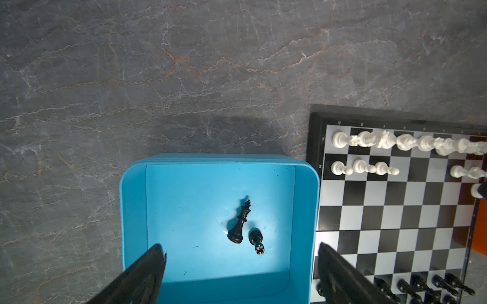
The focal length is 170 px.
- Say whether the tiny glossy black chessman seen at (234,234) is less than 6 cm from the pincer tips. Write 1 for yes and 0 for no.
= 0
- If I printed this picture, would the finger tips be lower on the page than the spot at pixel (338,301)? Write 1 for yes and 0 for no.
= 0
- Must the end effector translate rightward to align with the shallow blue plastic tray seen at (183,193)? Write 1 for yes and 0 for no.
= 0
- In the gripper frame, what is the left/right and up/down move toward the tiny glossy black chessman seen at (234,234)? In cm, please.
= left by 1, then down by 8
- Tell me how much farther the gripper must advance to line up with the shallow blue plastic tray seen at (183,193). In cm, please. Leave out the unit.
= 10
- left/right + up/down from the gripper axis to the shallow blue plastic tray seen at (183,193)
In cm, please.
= left by 7, then down by 4
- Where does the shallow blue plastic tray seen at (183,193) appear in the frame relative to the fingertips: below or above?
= above
